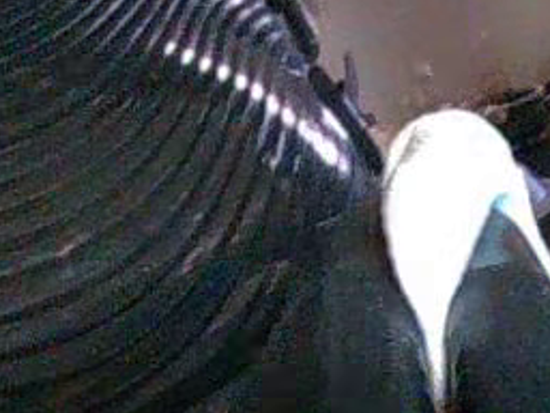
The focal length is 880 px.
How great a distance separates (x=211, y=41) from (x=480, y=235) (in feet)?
1.439

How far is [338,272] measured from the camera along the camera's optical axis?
0.076 m

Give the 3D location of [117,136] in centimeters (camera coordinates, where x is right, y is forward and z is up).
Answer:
(-8.3, 47.1, 3.7)

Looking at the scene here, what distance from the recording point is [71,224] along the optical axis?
456 mm

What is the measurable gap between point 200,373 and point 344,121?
0.180m

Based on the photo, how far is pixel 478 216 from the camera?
82 mm

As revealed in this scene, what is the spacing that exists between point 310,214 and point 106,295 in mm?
130

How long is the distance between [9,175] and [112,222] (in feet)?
0.186

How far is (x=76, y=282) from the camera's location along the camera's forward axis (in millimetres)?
454

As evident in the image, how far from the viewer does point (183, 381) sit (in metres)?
0.476

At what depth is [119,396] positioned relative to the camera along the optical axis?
0.458 metres

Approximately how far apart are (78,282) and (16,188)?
5.7cm

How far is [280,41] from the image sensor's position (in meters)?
0.534

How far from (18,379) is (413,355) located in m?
0.396

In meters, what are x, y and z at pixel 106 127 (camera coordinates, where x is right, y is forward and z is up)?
(-0.089, 0.469, 0.042)

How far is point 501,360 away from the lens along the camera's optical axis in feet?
0.220

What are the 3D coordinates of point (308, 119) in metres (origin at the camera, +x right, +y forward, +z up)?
(0.021, 0.532, 0.053)

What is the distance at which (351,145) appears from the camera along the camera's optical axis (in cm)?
54.8
